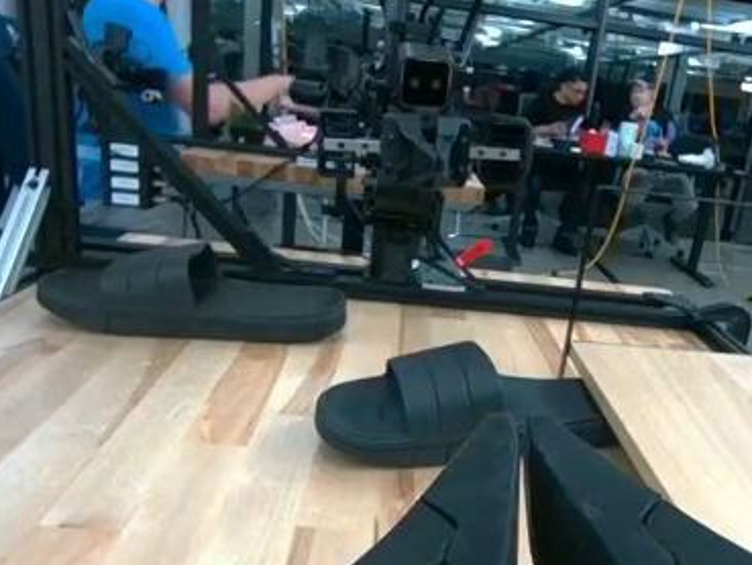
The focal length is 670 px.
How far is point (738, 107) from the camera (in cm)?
446.0
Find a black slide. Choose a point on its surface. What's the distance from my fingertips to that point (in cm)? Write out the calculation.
Where the fingertips would meet: at (535, 440), depth ≈ 10.9 cm
Black slide: at (159, 294), depth ≈ 57.5 cm
Ahead = object depth - fingertip depth = 57.5 - 10.9 = 46.6 cm
Right of the fingertips ≈ -28.1 cm
Down from the fingertips ≈ -4.6 cm
Straight-line distance = √(ahead² + right² + down²) = √(46.6² + (-28.1)² + (-4.6)²) = 54.6 cm
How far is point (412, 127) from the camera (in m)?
0.567
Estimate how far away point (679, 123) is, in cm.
444.3
